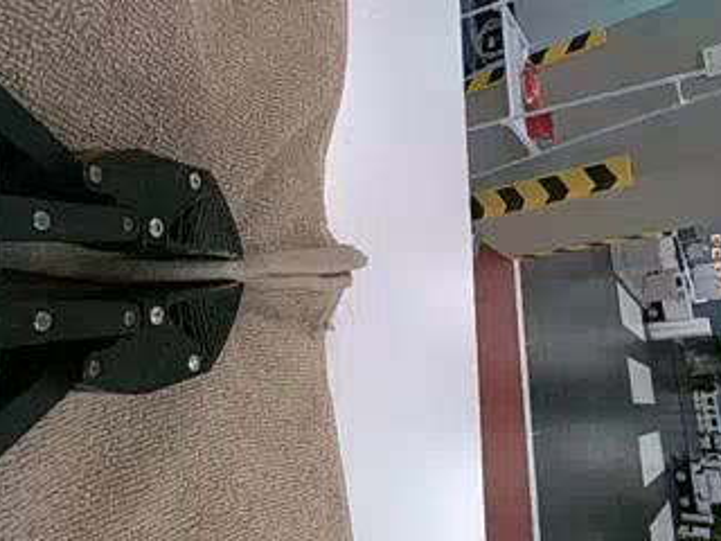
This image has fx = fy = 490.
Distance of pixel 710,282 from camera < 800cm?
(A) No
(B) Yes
(A) No
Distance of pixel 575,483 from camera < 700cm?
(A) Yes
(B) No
(A) Yes
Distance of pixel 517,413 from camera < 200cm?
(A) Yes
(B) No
(B) No
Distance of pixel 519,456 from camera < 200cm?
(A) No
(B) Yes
(A) No
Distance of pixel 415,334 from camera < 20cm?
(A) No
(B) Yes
(A) No
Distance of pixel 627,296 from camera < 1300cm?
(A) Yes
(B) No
(A) Yes
